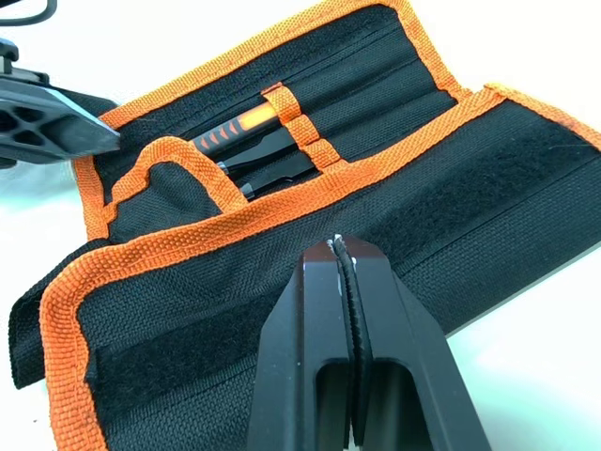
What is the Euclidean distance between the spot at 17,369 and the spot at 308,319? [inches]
That's roughly 4.0 in.
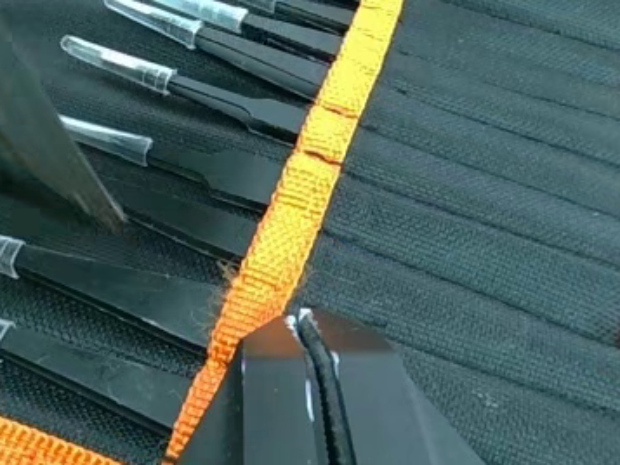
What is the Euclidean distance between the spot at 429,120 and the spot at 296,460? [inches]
That's roughly 3.8 in.
